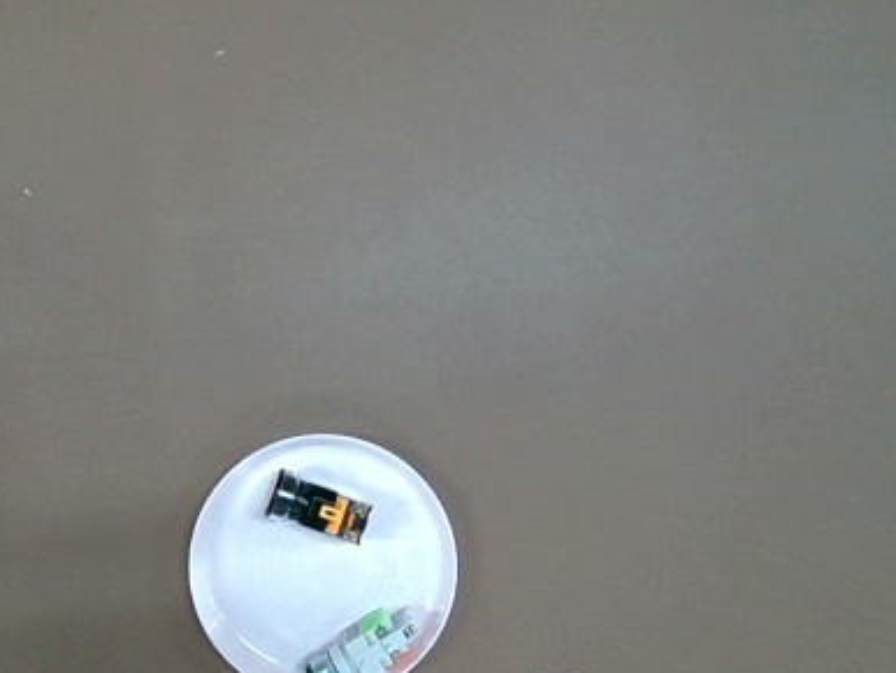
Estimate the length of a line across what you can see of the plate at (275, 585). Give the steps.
Real size ≈ 18.5 cm
Opposite edges: (191, 567), (456, 567)
Size in the image = 456 − 191 = 265 px
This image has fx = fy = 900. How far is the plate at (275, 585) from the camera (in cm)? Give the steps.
Distance = focal length × real size ÷ size in the image = 900 × 18.5 ÷ 265 = 62.8 cm
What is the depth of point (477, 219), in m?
0.634
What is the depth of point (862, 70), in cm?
62.8
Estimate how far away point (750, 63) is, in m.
0.629
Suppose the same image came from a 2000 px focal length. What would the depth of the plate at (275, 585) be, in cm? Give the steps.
Distance = focal length × real size ÷ size in the image = 2000 × 18.5 ÷ 265 = 139.6 cm
